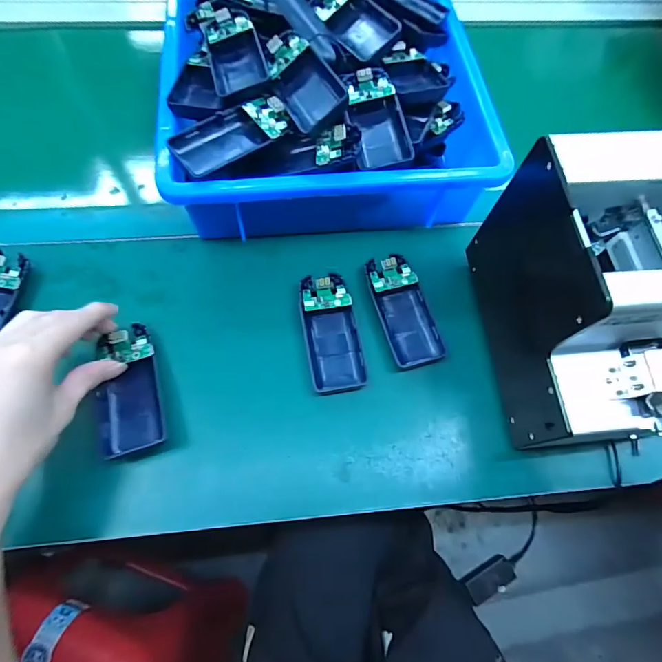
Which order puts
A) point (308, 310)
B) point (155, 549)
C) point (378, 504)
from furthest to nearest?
point (155, 549), point (308, 310), point (378, 504)

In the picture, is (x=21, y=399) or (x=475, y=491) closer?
(x=21, y=399)

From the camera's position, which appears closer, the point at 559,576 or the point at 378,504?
the point at 378,504

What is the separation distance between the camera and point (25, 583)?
0.76 meters

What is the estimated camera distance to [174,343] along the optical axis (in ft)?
1.15

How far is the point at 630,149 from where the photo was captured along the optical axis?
0.904 ft

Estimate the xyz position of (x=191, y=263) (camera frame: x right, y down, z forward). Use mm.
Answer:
(-128, -62, 383)

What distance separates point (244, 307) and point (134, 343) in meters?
0.09

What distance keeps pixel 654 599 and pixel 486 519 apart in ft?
1.22

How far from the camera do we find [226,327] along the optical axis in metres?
0.36

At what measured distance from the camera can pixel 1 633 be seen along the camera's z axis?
228 millimetres

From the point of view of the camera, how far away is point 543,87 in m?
0.90

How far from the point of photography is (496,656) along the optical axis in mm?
394

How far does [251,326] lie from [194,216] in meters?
0.11

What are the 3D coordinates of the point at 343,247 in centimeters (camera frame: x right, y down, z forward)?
(1.2, -8.0, 39.9)

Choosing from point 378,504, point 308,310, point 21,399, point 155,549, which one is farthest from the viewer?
point 155,549

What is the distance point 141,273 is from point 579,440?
39.5 cm

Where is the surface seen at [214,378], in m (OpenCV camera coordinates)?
(-0.097, 0.039, 0.346)

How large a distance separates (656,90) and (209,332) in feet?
2.60

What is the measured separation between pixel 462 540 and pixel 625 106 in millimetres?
947

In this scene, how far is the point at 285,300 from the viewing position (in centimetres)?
37.5

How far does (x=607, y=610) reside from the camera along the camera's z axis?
93.2 cm
